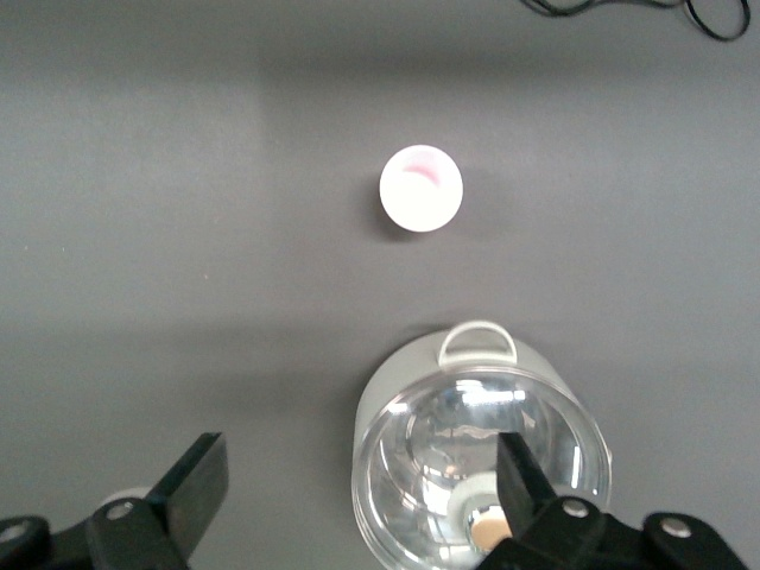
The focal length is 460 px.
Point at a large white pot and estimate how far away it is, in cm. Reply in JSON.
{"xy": [416, 499], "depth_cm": 51.6}
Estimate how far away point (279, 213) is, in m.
0.515
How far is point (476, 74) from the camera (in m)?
0.489
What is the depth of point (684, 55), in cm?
48.5
